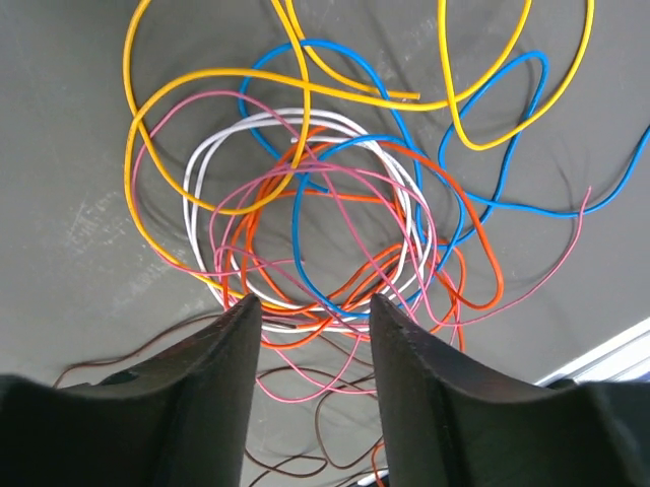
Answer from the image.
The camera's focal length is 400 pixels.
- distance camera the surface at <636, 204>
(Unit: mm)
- 192 mm
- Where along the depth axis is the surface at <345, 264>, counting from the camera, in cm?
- 18.6 cm
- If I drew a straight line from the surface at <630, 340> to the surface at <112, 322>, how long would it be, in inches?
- 12.0 in
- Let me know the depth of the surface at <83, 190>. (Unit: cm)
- 14.9 cm
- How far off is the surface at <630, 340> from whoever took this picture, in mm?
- 254 mm
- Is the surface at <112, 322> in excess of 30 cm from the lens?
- No
